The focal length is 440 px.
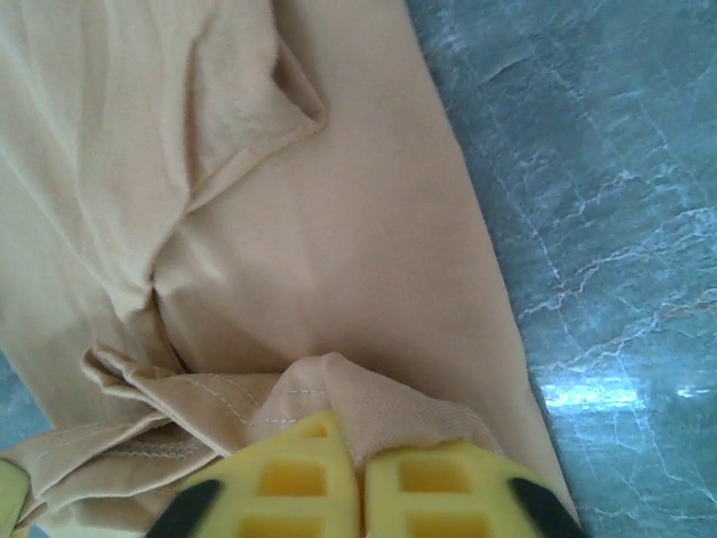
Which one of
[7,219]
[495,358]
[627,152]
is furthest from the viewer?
[7,219]

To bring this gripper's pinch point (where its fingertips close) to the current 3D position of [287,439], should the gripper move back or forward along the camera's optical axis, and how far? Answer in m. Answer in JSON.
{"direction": "back", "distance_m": 0.017}

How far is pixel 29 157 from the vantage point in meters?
0.140

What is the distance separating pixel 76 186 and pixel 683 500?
0.199 metres

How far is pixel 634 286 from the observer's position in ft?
0.338

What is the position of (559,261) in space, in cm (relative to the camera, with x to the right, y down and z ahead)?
(4.8, -0.1, 10.6)

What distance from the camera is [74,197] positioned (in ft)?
0.453

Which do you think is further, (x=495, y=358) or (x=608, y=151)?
(x=495, y=358)

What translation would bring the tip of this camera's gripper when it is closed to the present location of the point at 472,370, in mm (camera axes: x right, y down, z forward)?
(30, -6, 27)

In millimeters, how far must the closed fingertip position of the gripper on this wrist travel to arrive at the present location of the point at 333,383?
13

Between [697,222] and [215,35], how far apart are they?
11.7cm

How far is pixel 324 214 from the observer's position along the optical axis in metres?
0.117

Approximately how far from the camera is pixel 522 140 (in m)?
0.099

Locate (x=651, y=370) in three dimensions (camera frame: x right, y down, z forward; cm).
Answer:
(7.2, 2.6, 10.9)

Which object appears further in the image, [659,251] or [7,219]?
[7,219]

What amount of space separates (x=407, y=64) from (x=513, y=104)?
2.6 cm

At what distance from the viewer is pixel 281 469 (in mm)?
71

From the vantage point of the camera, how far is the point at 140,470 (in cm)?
13.2

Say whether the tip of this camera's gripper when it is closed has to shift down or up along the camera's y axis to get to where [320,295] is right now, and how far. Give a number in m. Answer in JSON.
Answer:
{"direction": "up", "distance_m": 0.027}

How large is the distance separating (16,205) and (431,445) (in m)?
0.166

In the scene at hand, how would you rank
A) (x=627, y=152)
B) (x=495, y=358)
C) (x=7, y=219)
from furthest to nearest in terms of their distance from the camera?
(x=7, y=219) → (x=495, y=358) → (x=627, y=152)

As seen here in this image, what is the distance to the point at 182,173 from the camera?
117mm

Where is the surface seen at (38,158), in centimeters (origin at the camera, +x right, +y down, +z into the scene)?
(-10.5, -3.4, 14.0)

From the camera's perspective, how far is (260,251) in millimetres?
126

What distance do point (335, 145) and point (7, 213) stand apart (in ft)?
0.434

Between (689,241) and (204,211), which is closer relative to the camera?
(689,241)

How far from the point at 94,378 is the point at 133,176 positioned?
78mm
